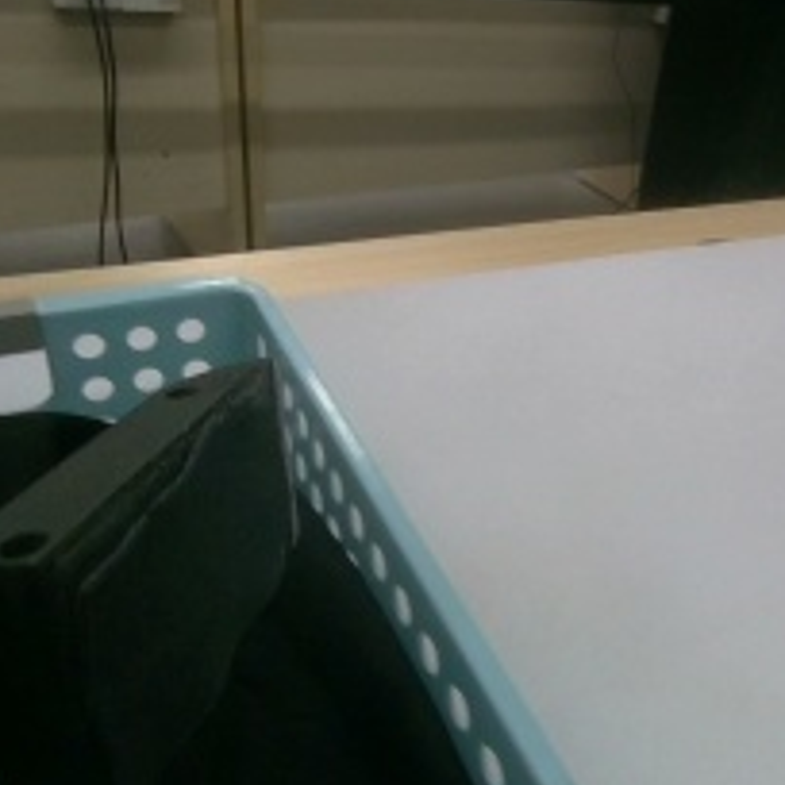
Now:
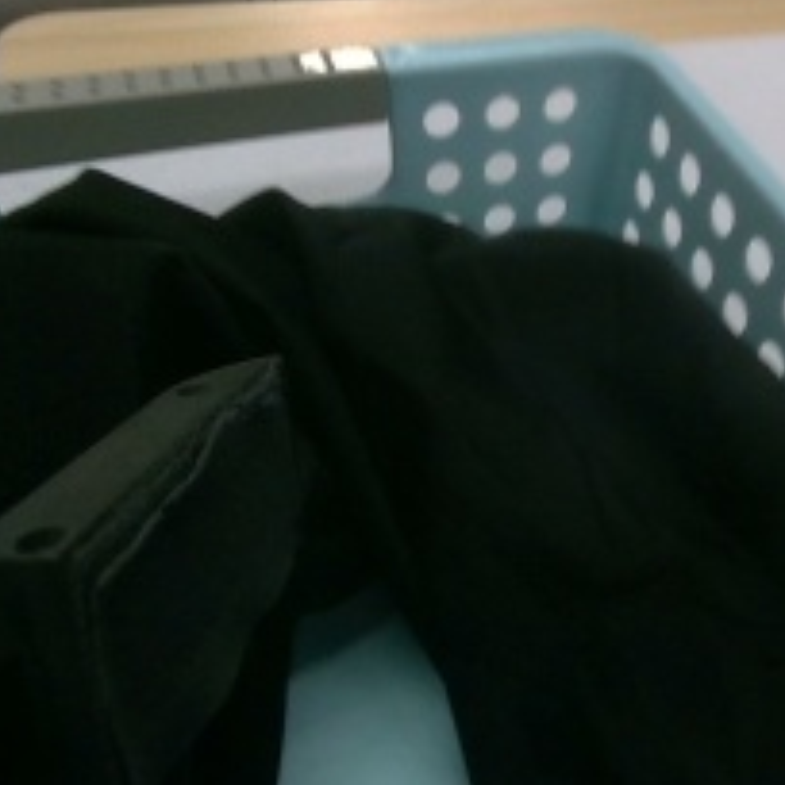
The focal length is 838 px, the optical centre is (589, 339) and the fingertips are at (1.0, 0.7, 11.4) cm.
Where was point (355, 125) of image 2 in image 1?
[15, 353]
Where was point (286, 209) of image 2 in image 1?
out of view
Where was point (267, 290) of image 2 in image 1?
out of view
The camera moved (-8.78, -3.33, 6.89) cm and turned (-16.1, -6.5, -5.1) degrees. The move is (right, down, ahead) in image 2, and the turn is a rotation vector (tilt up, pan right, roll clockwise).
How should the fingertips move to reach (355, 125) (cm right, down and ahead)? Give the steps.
Match in image 1: (15, 353)
Lens distortion: small
With the camera's turn undone = (15, 353) rotated by (16.1, 6.5, 5.1) degrees = (136, 73)
Shift in x = 136 - 355 = -219 px
Pixels from centre = 136 - 589 = -453 px
Depth = (focal length * move right - pixels from centre * move ahead) / shift = (838 * (-8.78) - (-453) * 6.89) / (-219) = (-7357.64 - (-3121.17)) / (-219) = -4236.47 / (-219) = 19.3 cm
Right of the camera = (x - centre x) * depth / focal length = (355 - 589) * 19.3 / 838 = -5.4 cm
Down from the camera = (y - centre y) * depth / focal length = (125 - 339) * 19.3 / 838 = -4.9 cm
From the fingertips = (right, down, depth) - fingertips = (-5.4, -4.9, 19.3) - (1.0, 0.7, 11.4) = (-6.4, -5.6, 7.9) cm
Between the fingers? no
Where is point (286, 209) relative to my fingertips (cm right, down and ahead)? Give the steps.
Match in image 1: out of view, so can't triangulate
Depth ~ 17.0 cm
Right of the camera = (x - centre x) * depth / focal length = (286 - 589) * 17.0 / 838 = -6.1 cm
Down from the camera = (y - centre y) * depth / focal length = (209 - 339) * 17.0 / 838 = -2.6 cm
From the fingertips = (right, down, depth) - fingertips = (-6.1, -2.6, 17.0) - (1.0, 0.7, 11.4) = (-7.1, -3.3, 5.6) cm
Between the fingers? no
